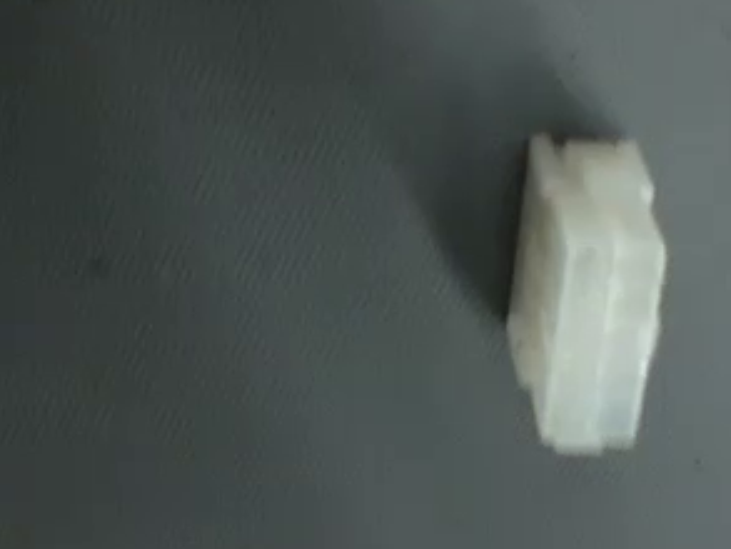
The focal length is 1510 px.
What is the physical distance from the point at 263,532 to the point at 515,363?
4.1cm

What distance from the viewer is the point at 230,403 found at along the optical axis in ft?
0.60

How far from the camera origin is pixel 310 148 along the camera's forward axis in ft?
0.55

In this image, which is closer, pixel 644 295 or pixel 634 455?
pixel 644 295

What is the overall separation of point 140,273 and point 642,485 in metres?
0.07

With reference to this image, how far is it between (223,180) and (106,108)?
15mm

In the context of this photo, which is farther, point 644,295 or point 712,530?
point 712,530

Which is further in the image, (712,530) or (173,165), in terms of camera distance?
(712,530)

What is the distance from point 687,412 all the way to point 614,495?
0.01 metres

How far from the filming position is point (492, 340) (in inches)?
7.13

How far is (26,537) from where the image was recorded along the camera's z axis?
0.19 metres

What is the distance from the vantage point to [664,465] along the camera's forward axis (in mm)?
190

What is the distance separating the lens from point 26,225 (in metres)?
0.17

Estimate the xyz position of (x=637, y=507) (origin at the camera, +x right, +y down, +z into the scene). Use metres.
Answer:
(0.035, 0.030, 0.193)

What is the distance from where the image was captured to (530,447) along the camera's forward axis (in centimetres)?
18.8

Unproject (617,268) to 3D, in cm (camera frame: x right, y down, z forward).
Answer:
(2.6, -0.1, 15.4)

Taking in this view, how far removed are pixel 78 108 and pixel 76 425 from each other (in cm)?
3.9

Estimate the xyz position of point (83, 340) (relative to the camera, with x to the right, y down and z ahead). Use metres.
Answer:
(-0.032, 0.008, 0.178)

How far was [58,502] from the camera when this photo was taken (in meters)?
0.19

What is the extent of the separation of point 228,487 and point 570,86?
2.55 inches

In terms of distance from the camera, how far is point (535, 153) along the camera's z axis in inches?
6.60
